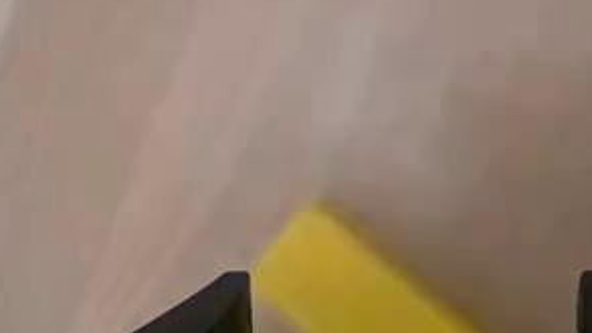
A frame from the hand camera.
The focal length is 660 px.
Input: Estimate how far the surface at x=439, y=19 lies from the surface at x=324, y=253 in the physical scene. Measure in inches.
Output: Around 2.4 in.
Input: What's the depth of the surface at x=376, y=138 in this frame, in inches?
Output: Its depth is about 6.1 in.
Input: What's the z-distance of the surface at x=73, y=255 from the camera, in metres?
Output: Estimated at 0.177 m.
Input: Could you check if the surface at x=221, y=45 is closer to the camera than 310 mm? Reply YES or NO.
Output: YES
